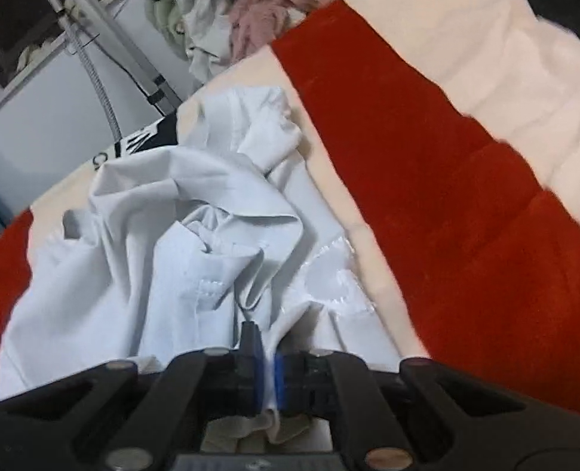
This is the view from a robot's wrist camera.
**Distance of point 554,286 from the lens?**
About 15.2 centimetres

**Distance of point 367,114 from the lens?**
About 28.9 centimetres

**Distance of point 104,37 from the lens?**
About 108.6 centimetres

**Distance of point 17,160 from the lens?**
About 153.7 centimetres

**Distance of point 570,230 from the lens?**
About 16.6 centimetres

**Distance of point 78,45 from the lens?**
About 110.9 centimetres

